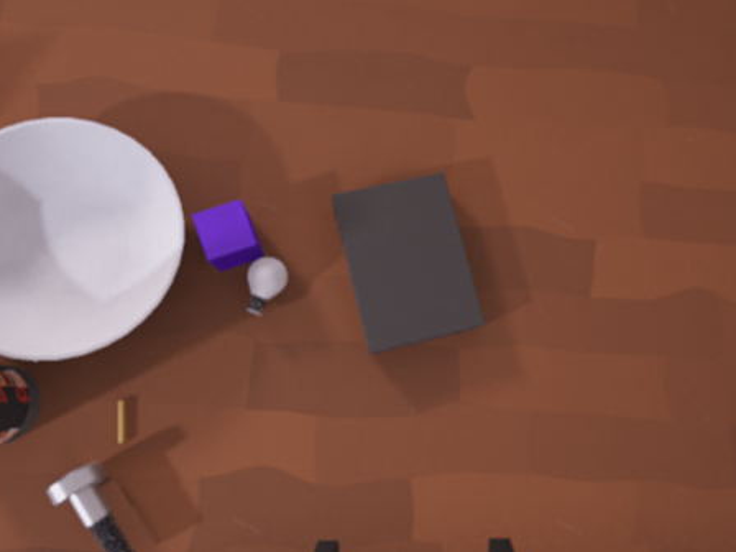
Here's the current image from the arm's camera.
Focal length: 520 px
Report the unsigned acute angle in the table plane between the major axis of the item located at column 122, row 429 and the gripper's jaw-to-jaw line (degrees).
Around 87 deg
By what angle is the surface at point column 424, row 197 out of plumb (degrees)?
Around 90 deg
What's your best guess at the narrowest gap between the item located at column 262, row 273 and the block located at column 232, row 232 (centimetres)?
Around 0.6 cm
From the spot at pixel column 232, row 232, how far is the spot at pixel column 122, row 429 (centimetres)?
Around 17.9 cm
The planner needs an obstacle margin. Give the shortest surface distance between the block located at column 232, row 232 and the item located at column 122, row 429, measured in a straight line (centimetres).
Around 12.8 cm
